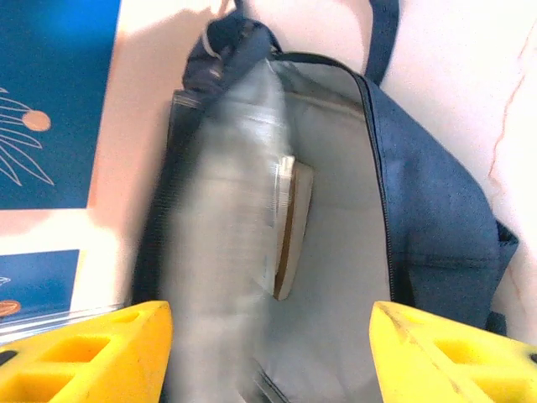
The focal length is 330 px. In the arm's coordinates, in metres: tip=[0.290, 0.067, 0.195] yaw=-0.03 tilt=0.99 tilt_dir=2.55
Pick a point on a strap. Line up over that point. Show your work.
Strap: pixel (384, 49)
Going straight down, the gripper lands at: (485, 259)
Error right in the picture ≈ -0.083 m
Error up in the picture ≈ 0.159 m
Picture right, in the arm's axes = (cos(yaw), sin(yaw)) = (cos(-0.03), sin(-0.03)) = (1.000, -0.030)
Picture up, in the arm's axes = (-sin(yaw), cos(yaw)) = (0.030, 1.000)
Move = error right × picture right + error up × picture up = -0.083 × (1.000, -0.030) + 0.159 × (0.030, 1.000) = (-0.078, 0.161) m
Goal = tip + move = (0.290, 0.067) + (-0.078, 0.161) = (0.212, 0.228) m
Length of the move = √((-0.078)² + 0.161²) = 0.179 m
Lined up to begin with (within 0.02 m)? 0.179 ≥ 0.02, so no
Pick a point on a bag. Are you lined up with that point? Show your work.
Bag: pixel (404, 230)
Going straight down, the gripper lands at: (485, 259)
Error right in the picture ≈ -0.034 m
Error up in the picture ≈ 0.016 m
Picture right, in the arm's axes = (cos(yaw), sin(yaw)) = (cos(-0.03), sin(-0.03)) = (1.000, -0.030)
Picture up, in the arm's axes = (-sin(yaw), cos(yaw)) = (0.030, 1.000)
Move = error right × picture right + error up × picture up = -0.034 × (1.000, -0.030) + 0.016 × (0.030, 1.000) = (-0.034, 0.017) m
Goal = tip + move = (0.290, 0.067) + (-0.034, 0.017) = (0.256, 0.084) m
Length of the move = √((-0.034)² + 0.017²) = 0.038 m
Lined up (within 0.02 m)? 0.038 ≥ 0.02, so no
